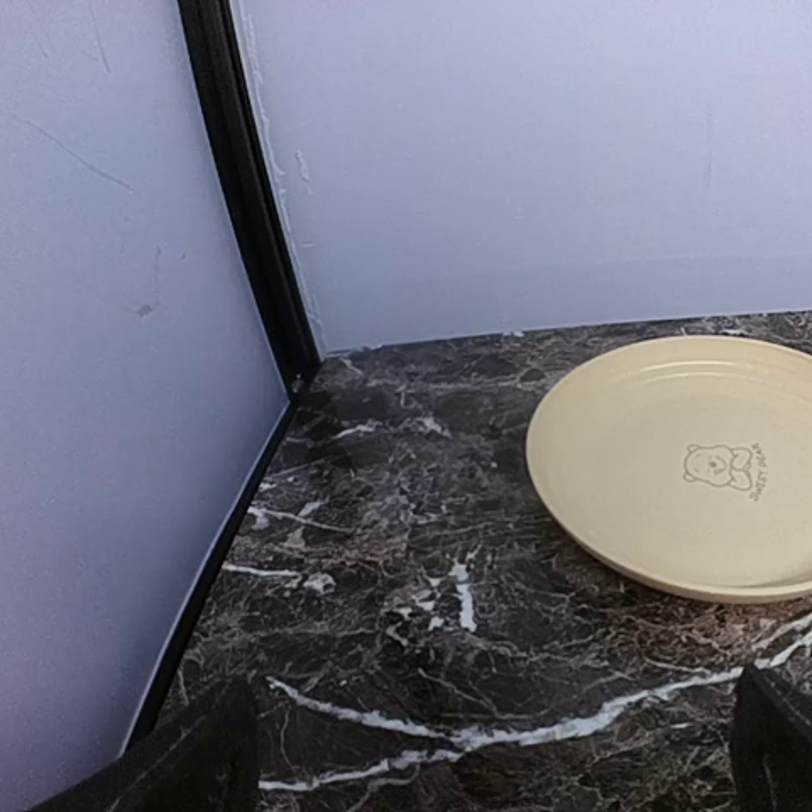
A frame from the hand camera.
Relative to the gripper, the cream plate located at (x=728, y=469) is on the right.
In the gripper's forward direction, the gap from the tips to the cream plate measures 7.1 inches.
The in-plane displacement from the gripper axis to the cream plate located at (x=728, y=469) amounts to 4.8 inches right and 2.1 inches down.
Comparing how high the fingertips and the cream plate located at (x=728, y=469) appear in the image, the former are lower.
